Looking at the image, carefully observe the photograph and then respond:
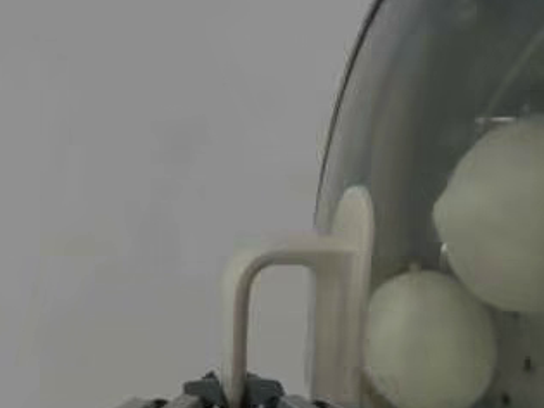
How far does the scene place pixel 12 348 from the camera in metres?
0.490

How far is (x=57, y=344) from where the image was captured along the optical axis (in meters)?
0.497

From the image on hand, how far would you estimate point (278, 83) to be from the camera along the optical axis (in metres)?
0.512

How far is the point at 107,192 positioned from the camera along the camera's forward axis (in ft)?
1.615

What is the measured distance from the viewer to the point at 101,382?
50.6 centimetres

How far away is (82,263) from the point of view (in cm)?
49.4

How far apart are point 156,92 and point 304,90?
0.130 meters

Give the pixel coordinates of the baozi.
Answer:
(529, 211)

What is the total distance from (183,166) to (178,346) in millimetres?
164

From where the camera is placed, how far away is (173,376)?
515mm

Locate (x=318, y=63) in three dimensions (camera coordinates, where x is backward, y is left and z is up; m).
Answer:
(-0.517, -0.038, 0.121)

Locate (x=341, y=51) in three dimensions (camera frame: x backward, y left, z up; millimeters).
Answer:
(-519, -58, 132)

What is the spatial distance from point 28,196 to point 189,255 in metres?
0.150

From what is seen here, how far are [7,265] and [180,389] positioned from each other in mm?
195

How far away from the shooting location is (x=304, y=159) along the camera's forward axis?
521mm
